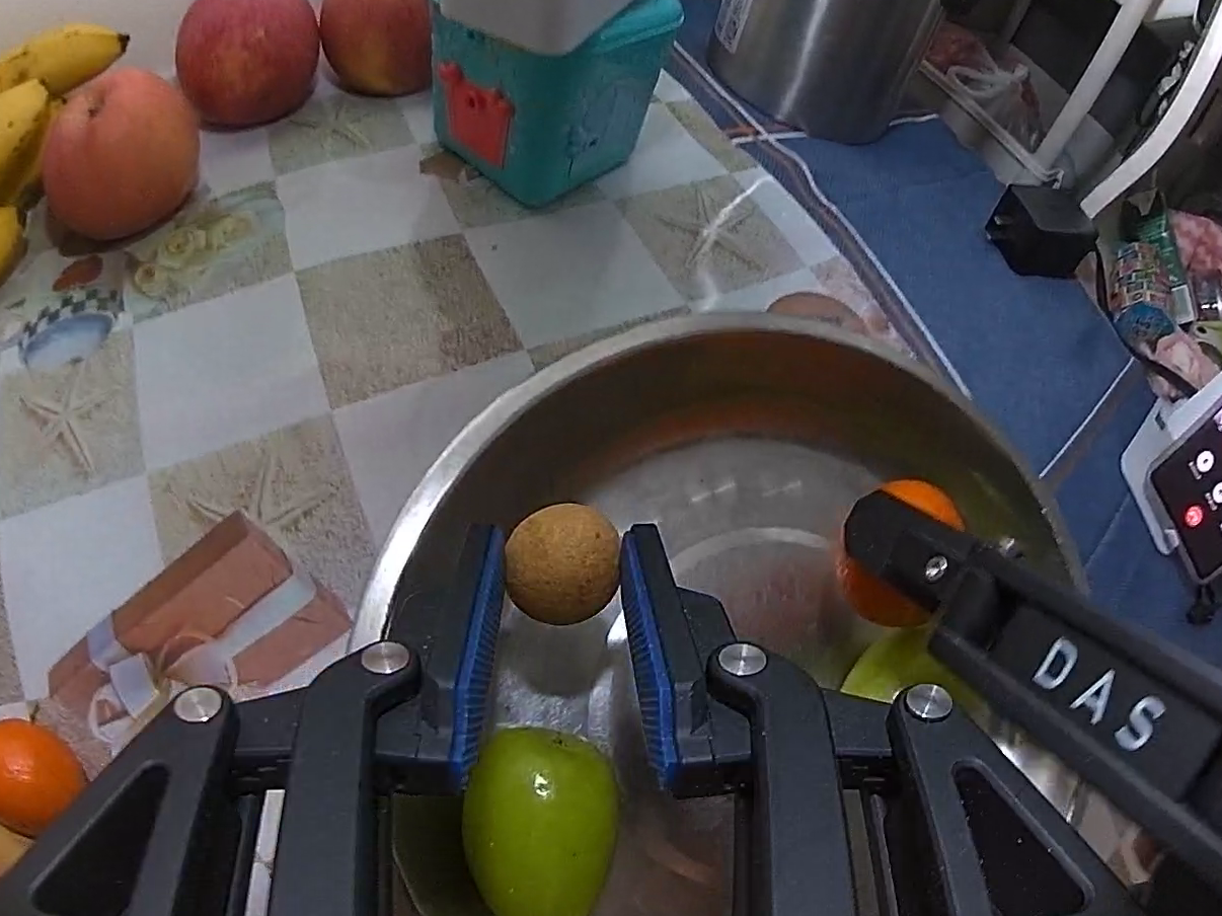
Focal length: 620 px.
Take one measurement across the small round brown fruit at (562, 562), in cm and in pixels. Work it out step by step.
Physical size ≈ 2.6 cm
Edges: (562, 503), (562, 625)
Size in the image = 625 - 503 = 122 px
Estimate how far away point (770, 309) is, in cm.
23.7
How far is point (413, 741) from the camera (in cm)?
6.5
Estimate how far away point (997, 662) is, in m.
0.060
